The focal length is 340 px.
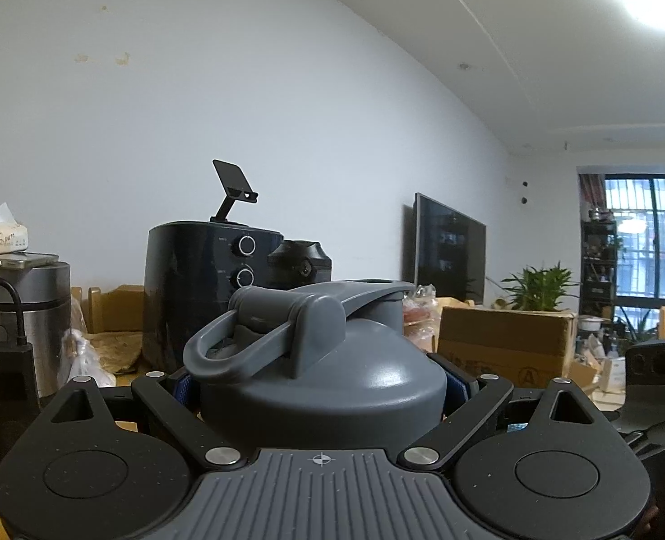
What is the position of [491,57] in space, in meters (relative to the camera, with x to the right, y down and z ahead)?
(1.047, -1.387, 1.682)

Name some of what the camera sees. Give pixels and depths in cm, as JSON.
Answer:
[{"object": "grey domed lid", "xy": [318, 357], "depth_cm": 8.7}]

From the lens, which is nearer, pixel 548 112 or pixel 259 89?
pixel 259 89

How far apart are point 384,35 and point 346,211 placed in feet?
3.915

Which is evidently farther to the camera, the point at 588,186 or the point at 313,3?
the point at 588,186

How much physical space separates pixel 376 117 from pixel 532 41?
3.937ft

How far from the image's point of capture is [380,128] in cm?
157.3

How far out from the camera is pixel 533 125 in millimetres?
2446

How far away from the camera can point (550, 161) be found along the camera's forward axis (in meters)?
2.871

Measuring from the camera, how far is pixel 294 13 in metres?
1.176

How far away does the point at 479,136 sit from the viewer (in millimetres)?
2519

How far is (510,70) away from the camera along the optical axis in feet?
5.806

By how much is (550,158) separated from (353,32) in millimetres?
2617

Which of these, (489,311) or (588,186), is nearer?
(489,311)

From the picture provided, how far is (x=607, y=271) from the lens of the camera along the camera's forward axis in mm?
2591

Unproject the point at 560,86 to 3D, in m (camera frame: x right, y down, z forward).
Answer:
(1.708, -1.375, 1.794)

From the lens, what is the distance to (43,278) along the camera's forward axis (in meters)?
0.307

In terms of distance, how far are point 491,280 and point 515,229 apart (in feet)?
3.045
